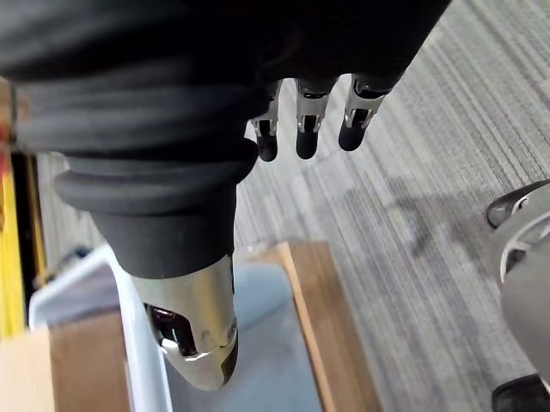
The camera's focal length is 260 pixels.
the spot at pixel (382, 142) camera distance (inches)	22.4
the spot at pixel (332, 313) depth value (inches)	22.0
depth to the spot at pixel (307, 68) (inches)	2.5
